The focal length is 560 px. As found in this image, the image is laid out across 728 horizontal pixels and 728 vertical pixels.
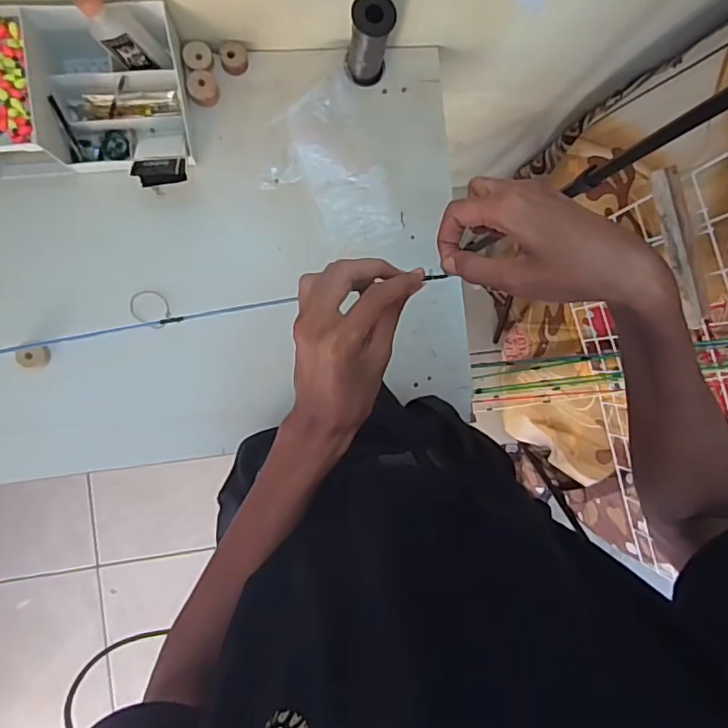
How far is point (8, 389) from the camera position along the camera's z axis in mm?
673

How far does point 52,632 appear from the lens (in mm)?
1558

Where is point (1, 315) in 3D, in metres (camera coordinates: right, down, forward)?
(-0.425, -0.059, 0.676)

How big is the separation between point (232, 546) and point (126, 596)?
109.4 cm

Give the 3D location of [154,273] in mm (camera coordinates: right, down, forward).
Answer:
(-255, -112, 691)

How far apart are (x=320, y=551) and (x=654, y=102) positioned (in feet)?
2.469

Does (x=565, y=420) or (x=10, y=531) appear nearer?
(x=565, y=420)

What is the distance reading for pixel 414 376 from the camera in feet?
2.359

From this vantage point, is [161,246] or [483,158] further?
[483,158]

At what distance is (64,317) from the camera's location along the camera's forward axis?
687mm

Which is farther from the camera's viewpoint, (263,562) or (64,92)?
(64,92)

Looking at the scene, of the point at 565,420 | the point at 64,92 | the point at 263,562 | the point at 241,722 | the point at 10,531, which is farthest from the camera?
the point at 10,531

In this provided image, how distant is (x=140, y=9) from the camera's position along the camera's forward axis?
0.583 m

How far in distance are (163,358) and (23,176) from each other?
0.870 ft

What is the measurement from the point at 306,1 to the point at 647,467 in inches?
22.60

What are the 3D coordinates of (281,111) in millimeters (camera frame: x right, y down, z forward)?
(-101, -316, 686)

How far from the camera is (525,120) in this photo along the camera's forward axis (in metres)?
1.007

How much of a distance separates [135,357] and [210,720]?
456 millimetres

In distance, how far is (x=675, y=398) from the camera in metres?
0.349

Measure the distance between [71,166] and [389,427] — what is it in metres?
0.482

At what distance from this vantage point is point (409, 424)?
0.531 meters

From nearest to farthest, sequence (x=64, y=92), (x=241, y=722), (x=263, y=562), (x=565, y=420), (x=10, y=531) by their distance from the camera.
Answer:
(x=241, y=722) → (x=263, y=562) → (x=64, y=92) → (x=565, y=420) → (x=10, y=531)

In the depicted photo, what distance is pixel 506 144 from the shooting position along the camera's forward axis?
44.43 inches
